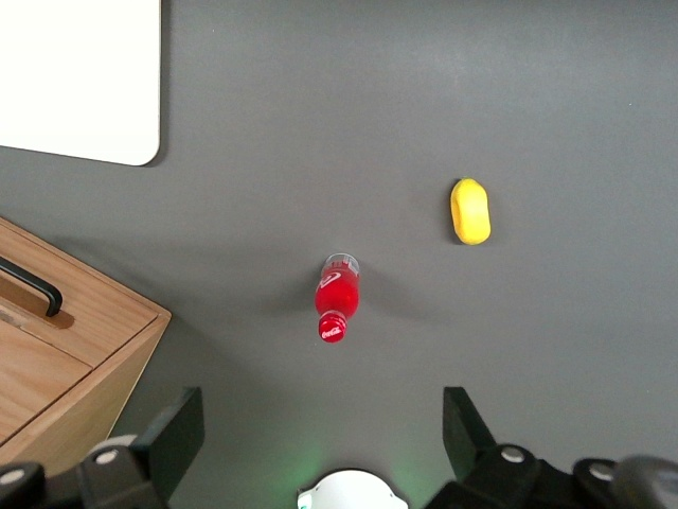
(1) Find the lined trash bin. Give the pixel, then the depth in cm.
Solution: I'd need a view that shows the lined trash bin, and this one doesn't.
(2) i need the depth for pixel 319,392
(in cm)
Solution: Approximately 64.3 centimetres.
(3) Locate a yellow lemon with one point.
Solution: 470,212
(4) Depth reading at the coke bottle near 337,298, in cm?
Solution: 44.5 centimetres.
